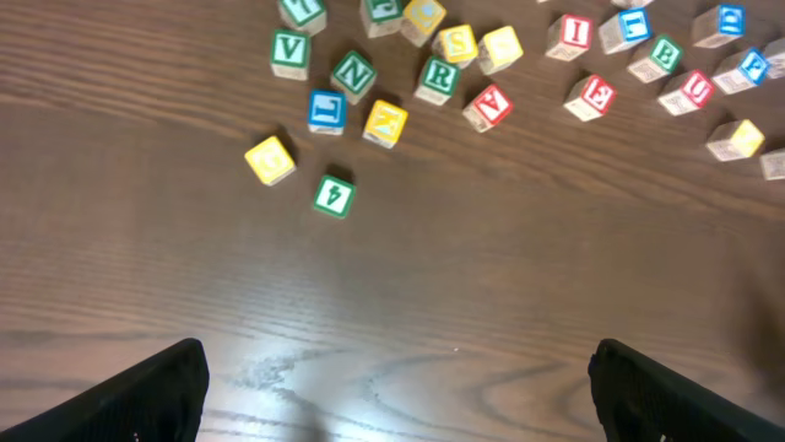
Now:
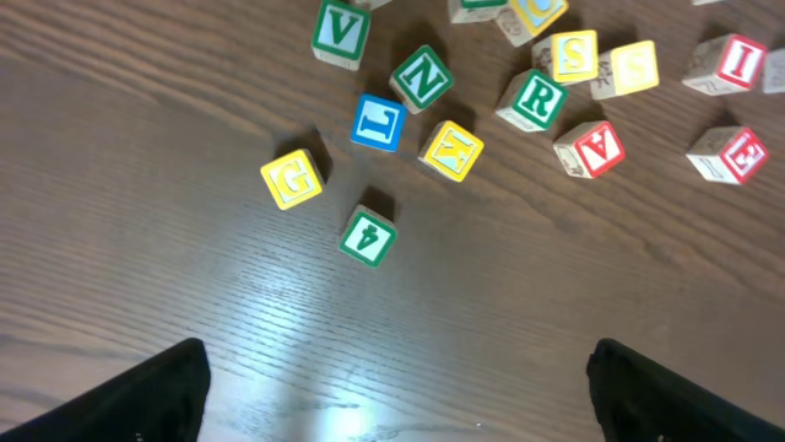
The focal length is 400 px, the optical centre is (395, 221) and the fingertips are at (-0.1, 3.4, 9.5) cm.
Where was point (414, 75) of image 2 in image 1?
[347, 71]
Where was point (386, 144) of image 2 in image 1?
[335, 123]
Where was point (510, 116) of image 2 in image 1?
[424, 93]
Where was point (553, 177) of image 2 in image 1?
[468, 136]
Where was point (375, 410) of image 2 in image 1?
[367, 351]
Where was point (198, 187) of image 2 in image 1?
[197, 182]
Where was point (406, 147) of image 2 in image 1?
[352, 130]
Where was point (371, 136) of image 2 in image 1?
[323, 119]
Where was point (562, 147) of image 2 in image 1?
[468, 111]
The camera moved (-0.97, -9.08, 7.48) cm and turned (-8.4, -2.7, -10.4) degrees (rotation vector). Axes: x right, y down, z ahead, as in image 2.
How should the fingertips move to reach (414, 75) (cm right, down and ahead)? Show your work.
Same point in image 1: (347, 71)
Lens distortion: small
Corrected for the turn = (347, 71) rotated by (8.4, 2.7, 10.4) degrees = (398, -5)
Parallax in y = -5 − 75 = -80 px
Pixels from centre = -5 − 221 = -226 px
Depth = (focal length × move down − pixels from centre × move ahead) / parallax = (400 × (-9.08) − (-226) × 7.48) / (-80) = (-3632 − (-1690.48)) / (-80) = -1941.52 / (-80) = 24.3 cm
Right of the camera = (x − centre x) × depth / focal length = (414 − 395) × 24.3 / 400 = 1.2 cm
Down from the camera = (y − centre y) × depth / focal length = (75 − 221) × 24.3 / 400 = -8.9 cm
Offset = (right, down, depth) − fingertips = (1.2, -8.9, 24.3) − (-0.1, 3.4, 9.5) = (1.3, -12.3, 14.8) cm
Would closing now pinch that exact spot? no
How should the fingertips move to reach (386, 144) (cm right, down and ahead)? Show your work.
Same point in image 1: (335, 123)
Lens distortion: small
Corrected for the turn = (335, 123) rotated by (8.4, 2.7, 10.4) degrees = (377, 51)
Parallax in y = 51 − 144 = -93 px
Pixels from centre = 51 − 221 = -170 px
Depth = (focal length × move down − pixels from centre × move ahead) / parallax = (400 × (-9.08) − (-170) × 7.48) / (-93) = (-3632 − (-1271.6)) / (-93) = -2360.4 / (-93) = 25.4 cm
Right of the camera = (x − centre x) × depth / focal length = (386 − 395) × 25.4 / 400 = -0.6 cm
Down from the camera = (y − centre y) × depth / focal length = (144 − 221) × 25.4 / 400 = -4.9 cm
Offset = (right, down, depth) − fingertips = (-0.6, -4.9, 25.4) − (-0.1, 3.4, 9.5) = (-0.5, -8.3, 15.9) cm
Would closing now pinch that exact spot? no
